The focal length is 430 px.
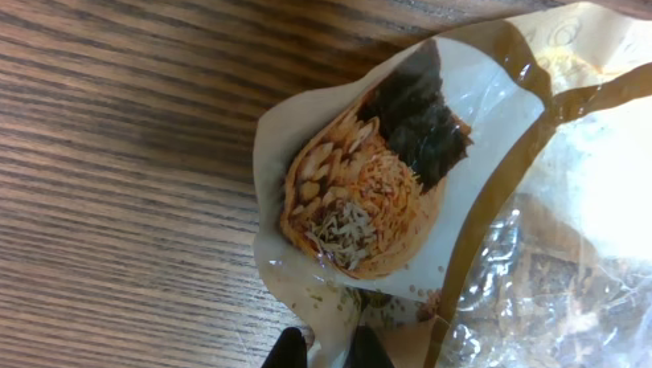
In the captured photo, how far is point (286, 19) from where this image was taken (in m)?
0.088

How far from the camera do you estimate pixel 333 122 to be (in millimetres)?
85

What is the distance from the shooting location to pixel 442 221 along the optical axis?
0.092 metres

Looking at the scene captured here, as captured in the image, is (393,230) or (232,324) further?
(232,324)

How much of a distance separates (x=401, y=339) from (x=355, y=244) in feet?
0.094

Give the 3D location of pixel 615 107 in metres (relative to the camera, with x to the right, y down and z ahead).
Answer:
(0.058, -0.015, 0.086)

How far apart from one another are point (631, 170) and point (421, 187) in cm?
4.6

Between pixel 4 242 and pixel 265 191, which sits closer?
pixel 265 191

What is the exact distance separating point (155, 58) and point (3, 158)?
47 mm

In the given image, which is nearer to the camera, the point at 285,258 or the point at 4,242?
the point at 285,258

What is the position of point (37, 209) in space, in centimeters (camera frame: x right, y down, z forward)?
(-7.3, 0.7, 10.7)

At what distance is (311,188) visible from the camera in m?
0.086

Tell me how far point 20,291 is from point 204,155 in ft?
0.229

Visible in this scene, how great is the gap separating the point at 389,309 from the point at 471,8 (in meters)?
0.066

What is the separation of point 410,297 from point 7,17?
10.5 centimetres

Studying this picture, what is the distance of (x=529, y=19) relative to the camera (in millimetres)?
84

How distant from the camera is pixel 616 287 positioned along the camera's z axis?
0.100 metres

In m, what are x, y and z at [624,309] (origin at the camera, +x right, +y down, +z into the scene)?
(0.073, 0.030, 0.102)

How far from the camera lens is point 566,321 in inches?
4.05

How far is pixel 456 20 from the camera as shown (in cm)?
8.7

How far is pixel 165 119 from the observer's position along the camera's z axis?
9.7 centimetres
